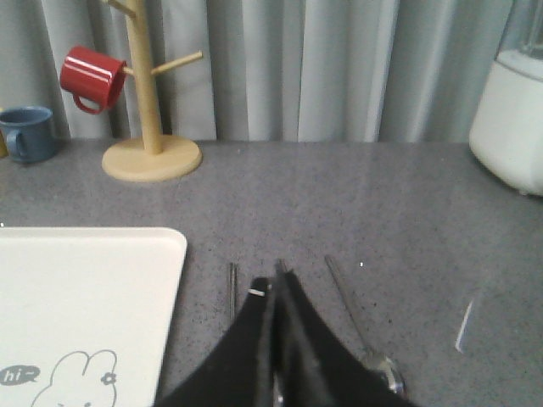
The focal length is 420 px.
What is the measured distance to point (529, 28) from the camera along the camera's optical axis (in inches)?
24.89

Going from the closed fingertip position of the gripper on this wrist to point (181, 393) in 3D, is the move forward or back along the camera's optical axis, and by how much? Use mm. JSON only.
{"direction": "back", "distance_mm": 52}

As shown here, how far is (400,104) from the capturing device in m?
0.726

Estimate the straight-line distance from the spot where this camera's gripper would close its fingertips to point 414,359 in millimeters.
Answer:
288

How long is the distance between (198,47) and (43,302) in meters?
0.422

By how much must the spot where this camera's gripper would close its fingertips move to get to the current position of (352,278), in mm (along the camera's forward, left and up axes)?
(321, -84, -57)

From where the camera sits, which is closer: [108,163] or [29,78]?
[108,163]

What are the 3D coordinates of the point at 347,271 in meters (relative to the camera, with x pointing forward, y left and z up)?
(0.446, -0.084, -0.083)

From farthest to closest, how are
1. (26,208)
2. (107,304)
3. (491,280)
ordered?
(26,208) > (491,280) > (107,304)

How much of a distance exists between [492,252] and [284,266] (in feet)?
0.793

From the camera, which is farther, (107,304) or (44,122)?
(44,122)

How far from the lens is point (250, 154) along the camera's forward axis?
0.686 meters

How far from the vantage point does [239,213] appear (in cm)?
53.5

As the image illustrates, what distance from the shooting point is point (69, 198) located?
0.551 metres

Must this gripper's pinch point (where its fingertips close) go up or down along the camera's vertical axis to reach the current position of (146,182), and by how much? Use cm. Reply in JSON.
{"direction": "up", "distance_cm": 4.8}

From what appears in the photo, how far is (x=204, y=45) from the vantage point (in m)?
0.641

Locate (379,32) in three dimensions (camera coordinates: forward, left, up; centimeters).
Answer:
(64.7, -17.0, 24.8)

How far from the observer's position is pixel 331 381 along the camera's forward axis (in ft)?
0.215

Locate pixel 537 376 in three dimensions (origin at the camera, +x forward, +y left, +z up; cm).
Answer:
(34.4, -22.0, -14.9)

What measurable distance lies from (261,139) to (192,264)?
345mm

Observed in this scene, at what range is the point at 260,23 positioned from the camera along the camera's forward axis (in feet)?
2.079

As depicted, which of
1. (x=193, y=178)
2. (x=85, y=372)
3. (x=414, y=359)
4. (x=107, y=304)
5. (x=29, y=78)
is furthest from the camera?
(x=29, y=78)

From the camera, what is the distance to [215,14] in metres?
0.639

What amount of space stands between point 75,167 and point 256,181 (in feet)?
0.890

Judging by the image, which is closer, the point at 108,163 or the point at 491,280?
the point at 491,280

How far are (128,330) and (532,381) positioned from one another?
339 mm

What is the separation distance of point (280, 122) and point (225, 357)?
68.1cm
